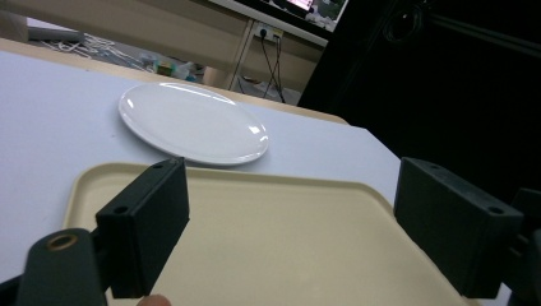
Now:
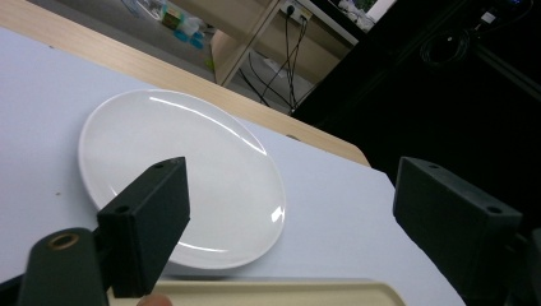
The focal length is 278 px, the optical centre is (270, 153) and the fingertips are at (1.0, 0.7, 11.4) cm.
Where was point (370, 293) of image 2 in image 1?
[351, 191]
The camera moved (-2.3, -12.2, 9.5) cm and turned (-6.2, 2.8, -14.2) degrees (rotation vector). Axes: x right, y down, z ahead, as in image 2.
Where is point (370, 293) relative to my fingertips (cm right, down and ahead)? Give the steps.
Match in image 1: (351, 191)
Lens distortion: small
With the camera's turn undone = (351, 191) rotated by (6.2, -2.8, 14.2) degrees = (328, 177)
Parallax in y = 177 − 293 = -116 px
Pixels from centre = 177 − 153 = 24 px
Depth = (focal length × move down − pixels from centre × move ahead) ÷ parallax = (278 × (-12.2) − 24 × 9.5) ÷ (-116) = (-3391.6 − 228) ÷ (-116) = -3619.6 ÷ (-116) = 31.2 cm
Right of the camera ≈ 11.3 cm
Down from the camera ≈ 15.9 cm
Offset = (right, down, depth) − fingertips = (11.3, 15.9, 31.2) − (1.0, 0.7, 11.4) = (10.3, 15.2, 19.8) cm
If I closed now, would that point be between the fingertips? no
